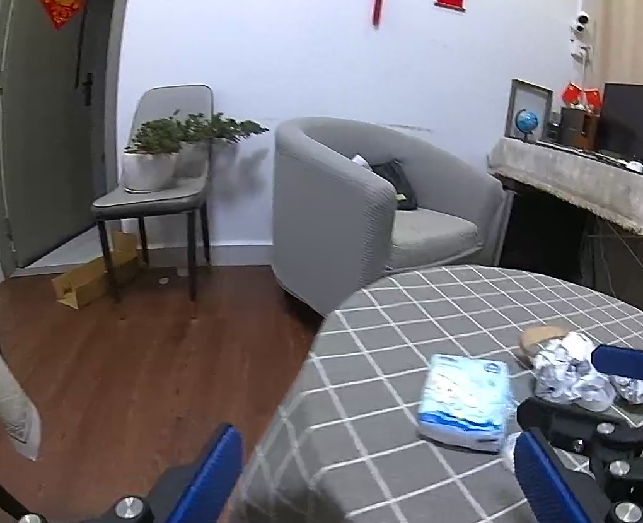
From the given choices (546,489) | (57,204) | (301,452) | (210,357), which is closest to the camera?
(546,489)

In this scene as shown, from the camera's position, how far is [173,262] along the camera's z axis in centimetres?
172.0

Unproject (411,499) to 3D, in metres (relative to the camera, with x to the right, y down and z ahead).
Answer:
(0.044, 0.121, 0.168)

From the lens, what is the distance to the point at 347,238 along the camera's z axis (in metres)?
1.003

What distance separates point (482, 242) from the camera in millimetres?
1328

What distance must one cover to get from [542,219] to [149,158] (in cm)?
160.3

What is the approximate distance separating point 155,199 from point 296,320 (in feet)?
2.113

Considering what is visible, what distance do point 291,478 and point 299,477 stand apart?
0.40 inches

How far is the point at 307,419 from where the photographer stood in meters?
0.225

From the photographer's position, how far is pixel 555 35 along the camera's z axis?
4.723 feet

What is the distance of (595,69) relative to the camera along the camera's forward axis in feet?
4.643

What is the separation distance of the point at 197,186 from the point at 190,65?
60.6 cm

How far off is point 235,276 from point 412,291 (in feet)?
4.407

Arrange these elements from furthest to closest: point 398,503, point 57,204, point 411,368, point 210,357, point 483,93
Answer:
point 57,204 > point 483,93 > point 210,357 > point 411,368 > point 398,503

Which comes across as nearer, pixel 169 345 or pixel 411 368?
pixel 411 368

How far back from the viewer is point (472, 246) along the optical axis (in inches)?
50.13

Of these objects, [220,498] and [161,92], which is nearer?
[220,498]

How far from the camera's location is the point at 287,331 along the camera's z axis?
4.164 ft

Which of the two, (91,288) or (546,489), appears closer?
(546,489)

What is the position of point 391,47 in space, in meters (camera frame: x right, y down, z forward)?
(0.264, -0.940, 1.477)

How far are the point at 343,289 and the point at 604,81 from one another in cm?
166.9

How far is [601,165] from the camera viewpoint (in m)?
0.999

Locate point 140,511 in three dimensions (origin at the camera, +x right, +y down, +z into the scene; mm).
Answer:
(-42, 51, 64)
